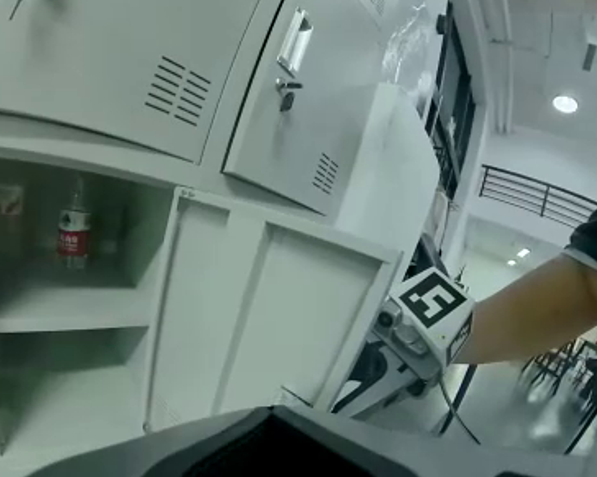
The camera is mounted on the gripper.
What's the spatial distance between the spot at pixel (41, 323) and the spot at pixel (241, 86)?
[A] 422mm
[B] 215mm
A
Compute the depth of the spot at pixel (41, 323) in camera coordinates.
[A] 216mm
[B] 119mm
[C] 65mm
A
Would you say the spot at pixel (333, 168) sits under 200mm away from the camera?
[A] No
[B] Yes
A
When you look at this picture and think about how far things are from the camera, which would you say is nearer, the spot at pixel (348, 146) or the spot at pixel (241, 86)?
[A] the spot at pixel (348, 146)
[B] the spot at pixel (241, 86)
B
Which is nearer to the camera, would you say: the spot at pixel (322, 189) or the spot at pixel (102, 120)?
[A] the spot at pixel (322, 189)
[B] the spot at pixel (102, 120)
B
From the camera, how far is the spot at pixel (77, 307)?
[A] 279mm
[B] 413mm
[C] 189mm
A
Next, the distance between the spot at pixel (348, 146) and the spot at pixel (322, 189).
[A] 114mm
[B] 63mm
A
